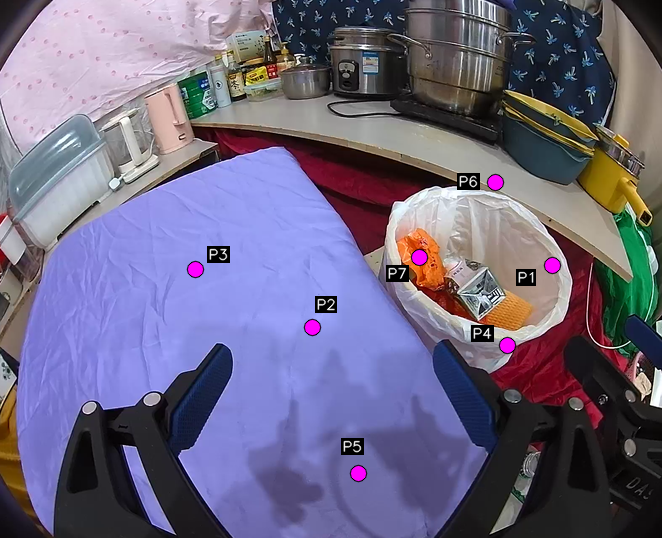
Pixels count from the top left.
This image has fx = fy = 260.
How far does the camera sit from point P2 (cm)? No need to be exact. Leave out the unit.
25
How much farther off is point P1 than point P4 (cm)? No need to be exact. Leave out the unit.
6
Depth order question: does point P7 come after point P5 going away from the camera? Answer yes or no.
yes
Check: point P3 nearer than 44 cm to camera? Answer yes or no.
yes
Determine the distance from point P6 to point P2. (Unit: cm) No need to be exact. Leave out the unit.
36
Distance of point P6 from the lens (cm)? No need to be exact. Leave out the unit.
35
